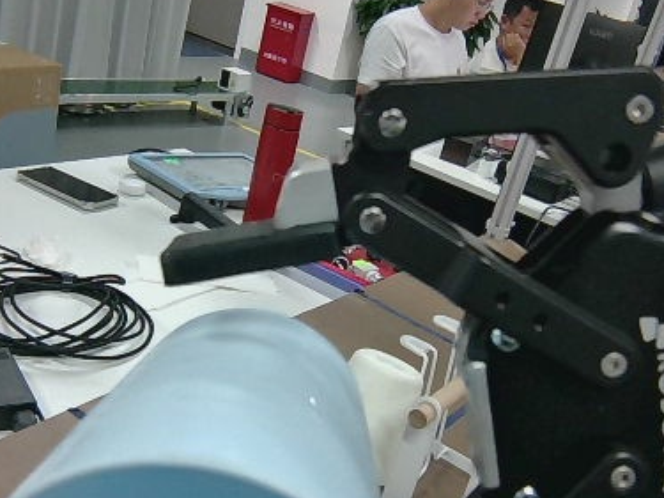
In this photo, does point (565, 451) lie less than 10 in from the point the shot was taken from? yes
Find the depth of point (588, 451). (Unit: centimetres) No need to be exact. 18 cm
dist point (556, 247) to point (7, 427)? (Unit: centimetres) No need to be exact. 73 cm
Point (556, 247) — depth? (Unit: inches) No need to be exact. 7 in
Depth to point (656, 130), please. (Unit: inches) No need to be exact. 7 in
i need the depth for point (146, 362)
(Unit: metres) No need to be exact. 0.17 m
